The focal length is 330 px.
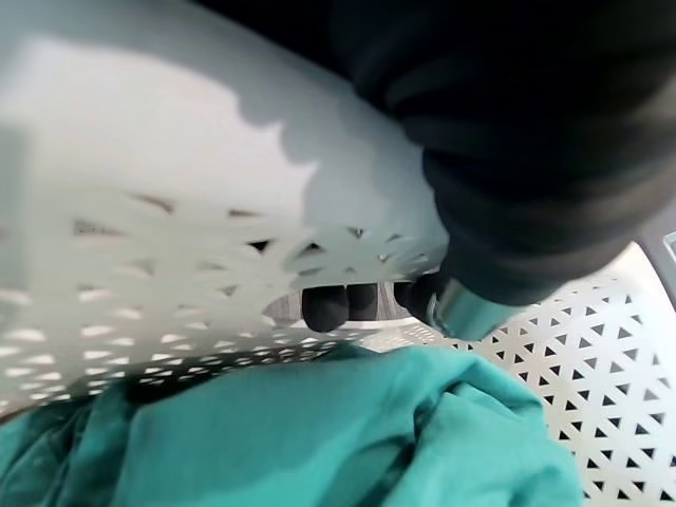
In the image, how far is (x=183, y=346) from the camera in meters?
0.117

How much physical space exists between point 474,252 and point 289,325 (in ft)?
0.224

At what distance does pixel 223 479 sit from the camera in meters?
0.108

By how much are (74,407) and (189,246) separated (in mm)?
111

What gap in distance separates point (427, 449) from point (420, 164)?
0.091 meters

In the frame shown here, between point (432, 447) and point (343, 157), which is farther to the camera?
point (432, 447)

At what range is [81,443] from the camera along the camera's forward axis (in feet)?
0.369

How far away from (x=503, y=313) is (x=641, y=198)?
0.142ft

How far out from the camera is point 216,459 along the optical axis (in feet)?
0.364

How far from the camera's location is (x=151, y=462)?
10.6 cm

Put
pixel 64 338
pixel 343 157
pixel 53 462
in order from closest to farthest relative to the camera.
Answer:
pixel 343 157
pixel 64 338
pixel 53 462

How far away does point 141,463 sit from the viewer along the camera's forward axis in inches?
4.08

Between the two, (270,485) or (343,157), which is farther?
(270,485)

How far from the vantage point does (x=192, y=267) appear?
0.079m

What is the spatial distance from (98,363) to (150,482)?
0.042 m

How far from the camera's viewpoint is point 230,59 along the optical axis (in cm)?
4.9

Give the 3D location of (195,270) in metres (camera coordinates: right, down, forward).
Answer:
(-0.036, 0.000, 0.080)

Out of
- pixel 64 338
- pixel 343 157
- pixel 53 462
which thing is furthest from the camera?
pixel 53 462

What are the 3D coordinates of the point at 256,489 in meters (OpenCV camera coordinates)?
(-0.028, 0.069, 0.105)

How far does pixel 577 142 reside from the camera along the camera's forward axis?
0.166ft

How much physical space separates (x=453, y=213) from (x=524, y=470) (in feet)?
0.357

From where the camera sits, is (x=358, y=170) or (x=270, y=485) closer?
(x=358, y=170)

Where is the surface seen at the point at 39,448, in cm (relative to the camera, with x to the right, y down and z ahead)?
(-11.6, 6.7, 12.4)
